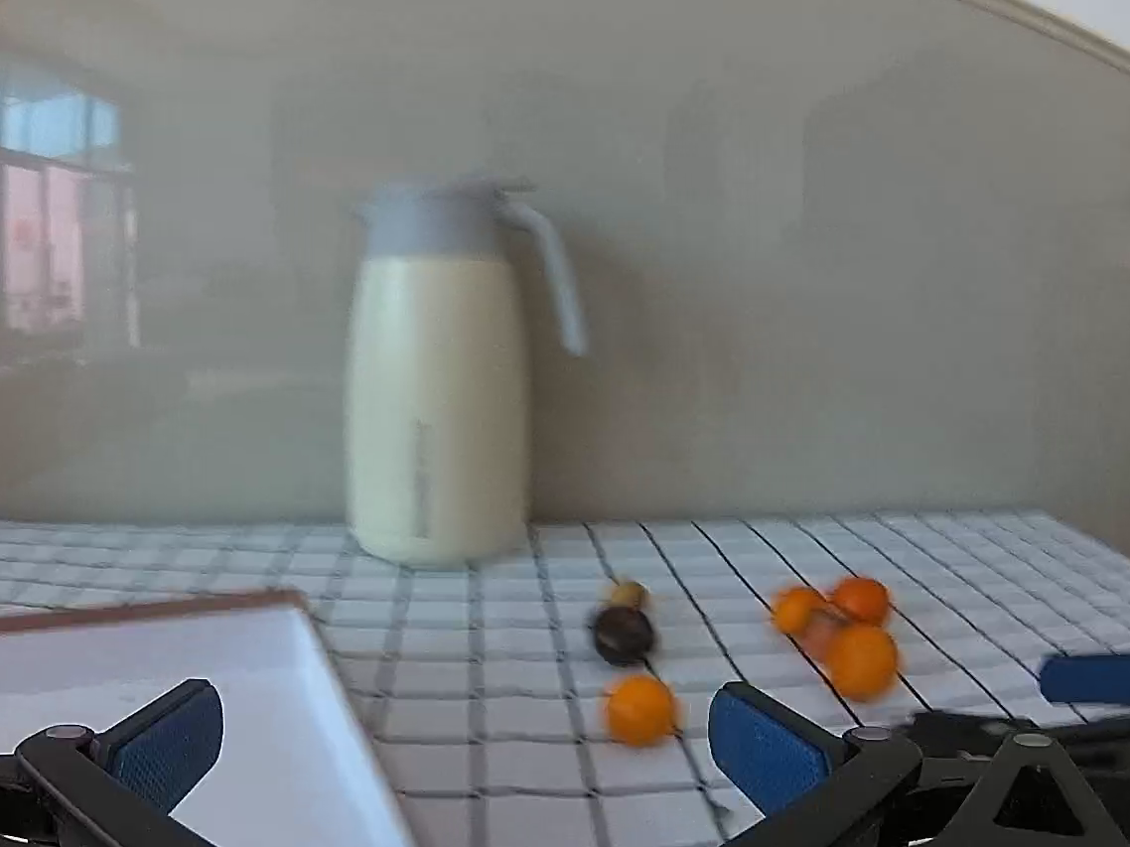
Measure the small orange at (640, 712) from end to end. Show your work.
Physical span ≈ 3.3 cm
Edges: (640, 673), (640, 746)
Span in the image = 746 − 673 = 73 px
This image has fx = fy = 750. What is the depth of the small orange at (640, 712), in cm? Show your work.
Depth = focal length × physical span / span in the image = 750 × 3.3 / 73 = 33.9 cm
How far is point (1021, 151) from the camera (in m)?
0.543
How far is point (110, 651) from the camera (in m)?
0.347
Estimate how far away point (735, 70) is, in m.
0.538
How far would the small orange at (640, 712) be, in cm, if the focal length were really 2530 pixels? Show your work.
Depth = focal length × physical span / span in the image = 2530 × 3.3 / 73 = 114.4 cm
